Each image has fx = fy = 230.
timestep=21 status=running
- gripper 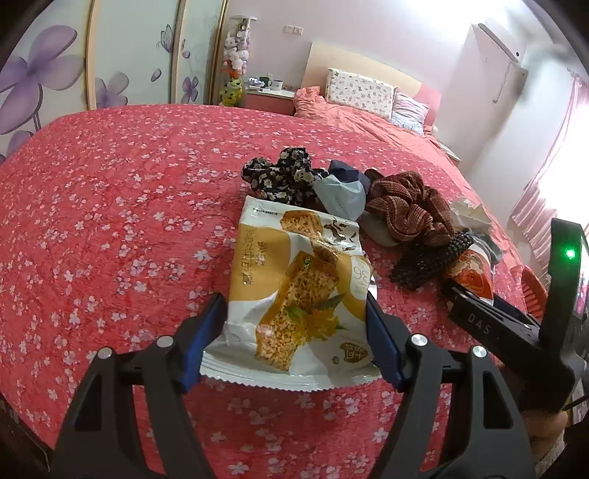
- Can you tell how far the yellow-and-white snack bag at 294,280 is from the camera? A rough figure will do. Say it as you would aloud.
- eleven centimetres
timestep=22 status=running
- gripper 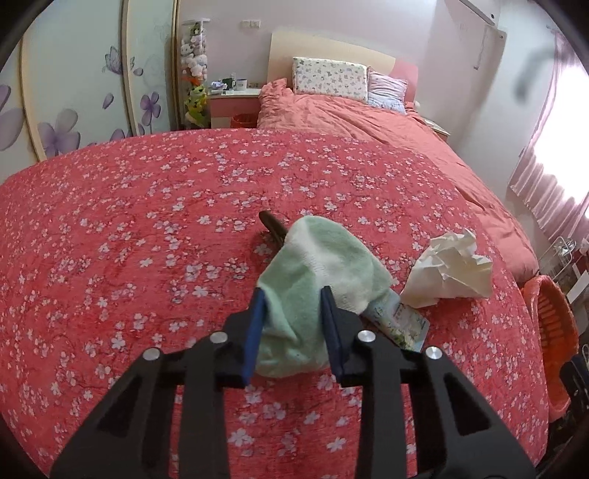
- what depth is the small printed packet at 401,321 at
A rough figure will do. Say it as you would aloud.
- fourteen centimetres
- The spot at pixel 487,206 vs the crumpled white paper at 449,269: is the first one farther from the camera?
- yes
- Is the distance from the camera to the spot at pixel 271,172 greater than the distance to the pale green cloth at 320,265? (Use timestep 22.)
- yes
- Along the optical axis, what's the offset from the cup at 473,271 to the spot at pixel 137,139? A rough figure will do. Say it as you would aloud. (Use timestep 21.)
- ten centimetres
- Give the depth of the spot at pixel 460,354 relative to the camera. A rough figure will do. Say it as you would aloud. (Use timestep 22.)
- thirteen centimetres
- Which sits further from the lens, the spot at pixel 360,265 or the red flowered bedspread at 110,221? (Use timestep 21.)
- the red flowered bedspread at 110,221
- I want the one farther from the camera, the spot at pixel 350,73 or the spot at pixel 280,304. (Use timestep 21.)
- the spot at pixel 350,73
